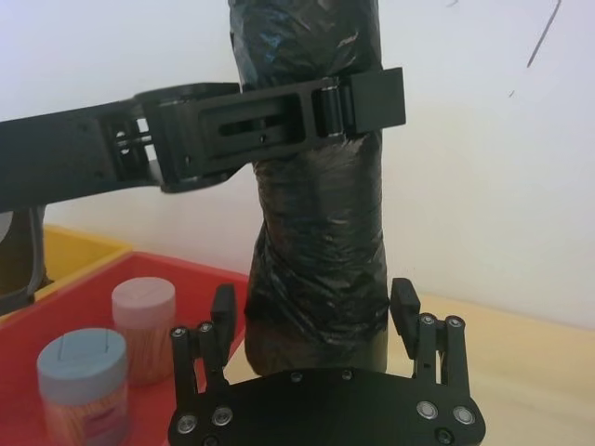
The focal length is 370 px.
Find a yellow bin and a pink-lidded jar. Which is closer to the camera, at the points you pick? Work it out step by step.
Yellow bin: pixel (75, 255), depth ≈ 42.3 cm
Pink-lidded jar: pixel (143, 301), depth ≈ 29.3 cm
Depths: 29.3 < 42.3
Closer: pink-lidded jar
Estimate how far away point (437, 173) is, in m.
0.329
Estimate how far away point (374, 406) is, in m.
0.102
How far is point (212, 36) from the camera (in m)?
0.351
